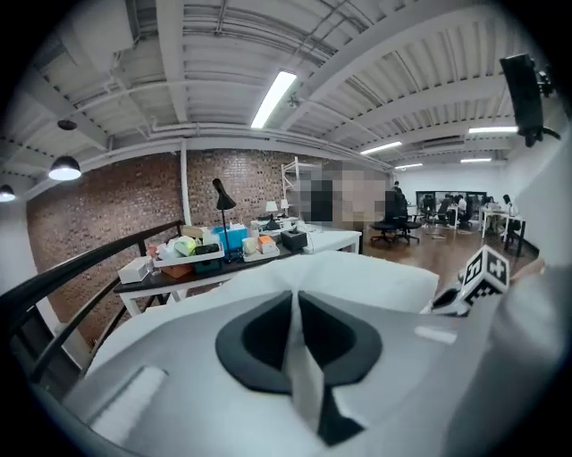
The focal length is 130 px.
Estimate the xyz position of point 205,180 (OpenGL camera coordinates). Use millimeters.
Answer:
(-1676, 894, -2368)

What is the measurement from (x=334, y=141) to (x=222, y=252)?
391.4 cm

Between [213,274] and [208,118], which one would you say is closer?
[213,274]

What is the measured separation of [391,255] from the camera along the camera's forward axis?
2159 millimetres

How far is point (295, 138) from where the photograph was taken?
282.6 cm

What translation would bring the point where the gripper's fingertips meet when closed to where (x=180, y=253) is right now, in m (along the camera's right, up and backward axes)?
(-0.590, -0.098, -0.489)

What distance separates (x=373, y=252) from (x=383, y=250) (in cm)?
26.4

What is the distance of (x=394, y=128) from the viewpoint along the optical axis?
2652 mm

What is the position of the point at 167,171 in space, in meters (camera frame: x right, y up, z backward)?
(-2.353, 1.042, -1.988)

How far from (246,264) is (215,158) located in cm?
265.6

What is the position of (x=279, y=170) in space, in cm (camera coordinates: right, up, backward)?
(-24.5, 134.4, -312.2)

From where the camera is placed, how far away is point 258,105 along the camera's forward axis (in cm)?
200.9

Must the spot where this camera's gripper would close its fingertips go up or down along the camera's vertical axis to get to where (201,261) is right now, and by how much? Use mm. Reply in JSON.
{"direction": "down", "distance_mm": 135}

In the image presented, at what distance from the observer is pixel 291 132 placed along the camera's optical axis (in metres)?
2.629

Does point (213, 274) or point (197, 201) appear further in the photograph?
point (197, 201)

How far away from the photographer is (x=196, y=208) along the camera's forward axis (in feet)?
7.668

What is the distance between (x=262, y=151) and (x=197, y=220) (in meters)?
2.070

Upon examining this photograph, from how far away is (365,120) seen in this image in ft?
7.768

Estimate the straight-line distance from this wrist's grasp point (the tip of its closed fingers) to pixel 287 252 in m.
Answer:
0.775

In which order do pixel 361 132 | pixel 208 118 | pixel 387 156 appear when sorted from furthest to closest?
1. pixel 387 156
2. pixel 361 132
3. pixel 208 118

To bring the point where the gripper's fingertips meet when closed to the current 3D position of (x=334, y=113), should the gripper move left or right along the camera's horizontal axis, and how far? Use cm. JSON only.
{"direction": "right", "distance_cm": 79.7}

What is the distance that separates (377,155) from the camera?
449.2 cm

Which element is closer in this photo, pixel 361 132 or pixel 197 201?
pixel 197 201

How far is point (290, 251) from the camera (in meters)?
0.879

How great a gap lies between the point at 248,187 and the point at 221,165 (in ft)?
2.460

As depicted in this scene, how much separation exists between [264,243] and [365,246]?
2.673m

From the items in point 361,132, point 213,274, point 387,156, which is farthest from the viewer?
point 387,156
